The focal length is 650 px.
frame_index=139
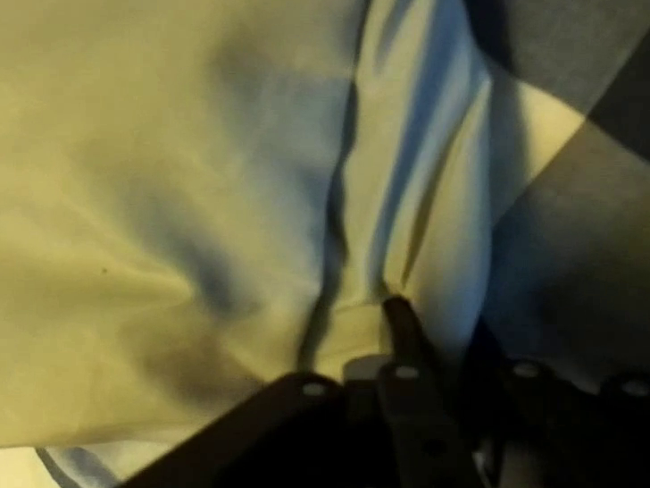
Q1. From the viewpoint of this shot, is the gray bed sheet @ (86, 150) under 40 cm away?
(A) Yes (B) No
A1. (A)

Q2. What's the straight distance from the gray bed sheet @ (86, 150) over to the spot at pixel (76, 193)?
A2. 1.0 cm

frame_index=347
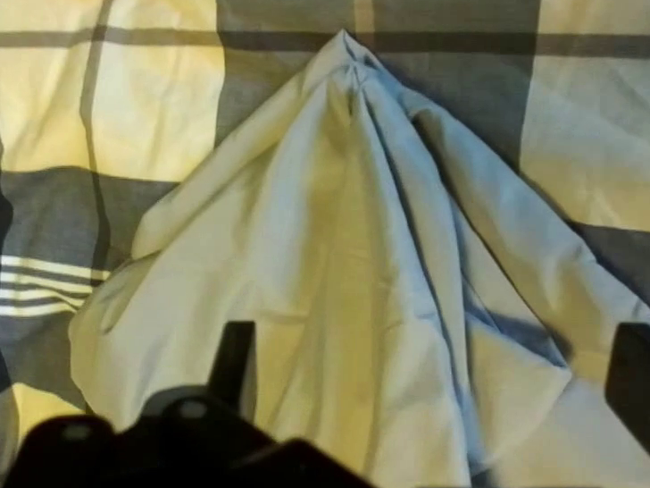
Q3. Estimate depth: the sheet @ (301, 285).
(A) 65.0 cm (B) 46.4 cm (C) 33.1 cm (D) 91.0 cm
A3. (C)

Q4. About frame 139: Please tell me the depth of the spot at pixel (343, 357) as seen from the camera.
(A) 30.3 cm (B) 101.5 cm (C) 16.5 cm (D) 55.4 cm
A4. (C)

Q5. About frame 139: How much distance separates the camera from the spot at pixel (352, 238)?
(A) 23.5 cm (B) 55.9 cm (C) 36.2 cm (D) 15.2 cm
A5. (D)

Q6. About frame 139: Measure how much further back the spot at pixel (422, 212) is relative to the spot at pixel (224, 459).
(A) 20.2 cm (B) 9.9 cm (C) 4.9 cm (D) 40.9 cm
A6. (C)

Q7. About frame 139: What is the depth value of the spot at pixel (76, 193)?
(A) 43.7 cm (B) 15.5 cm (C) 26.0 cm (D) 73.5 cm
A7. (B)

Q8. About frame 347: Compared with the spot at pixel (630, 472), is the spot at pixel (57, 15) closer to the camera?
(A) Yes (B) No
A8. (B)

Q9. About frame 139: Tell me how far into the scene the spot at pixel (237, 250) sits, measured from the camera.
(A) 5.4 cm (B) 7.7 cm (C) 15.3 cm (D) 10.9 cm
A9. (C)

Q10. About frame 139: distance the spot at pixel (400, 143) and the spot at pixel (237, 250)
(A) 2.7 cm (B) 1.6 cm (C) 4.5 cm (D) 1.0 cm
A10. (C)

